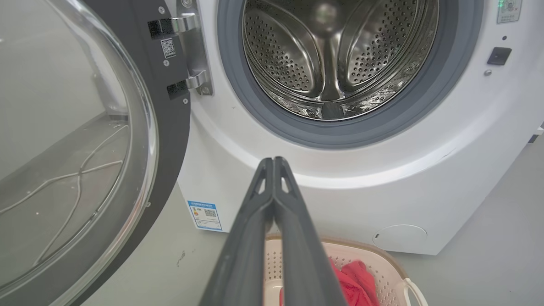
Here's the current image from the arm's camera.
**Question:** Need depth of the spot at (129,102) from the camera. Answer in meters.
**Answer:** 0.208 meters.

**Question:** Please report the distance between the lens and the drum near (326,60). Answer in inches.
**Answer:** 27.0 inches.

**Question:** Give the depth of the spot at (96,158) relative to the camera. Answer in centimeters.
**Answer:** 26.0 centimeters.

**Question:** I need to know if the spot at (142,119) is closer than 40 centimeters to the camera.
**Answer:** Yes.

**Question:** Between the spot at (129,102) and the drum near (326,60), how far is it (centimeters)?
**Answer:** 61.1 centimeters.

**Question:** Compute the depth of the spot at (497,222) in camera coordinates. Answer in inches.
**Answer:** 24.2 inches.

